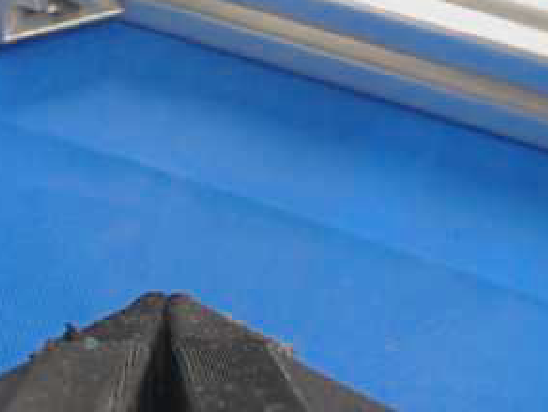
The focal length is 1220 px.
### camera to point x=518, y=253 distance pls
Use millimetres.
Roughly 300 millimetres

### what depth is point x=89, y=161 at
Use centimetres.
Roughly 30.5 centimetres

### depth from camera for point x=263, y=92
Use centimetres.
Roughly 33.0 centimetres

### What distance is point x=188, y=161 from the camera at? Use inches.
Roughly 12.2 inches

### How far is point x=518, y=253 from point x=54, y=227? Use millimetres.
Roughly 111 millimetres

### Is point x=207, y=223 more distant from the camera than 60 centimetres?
No

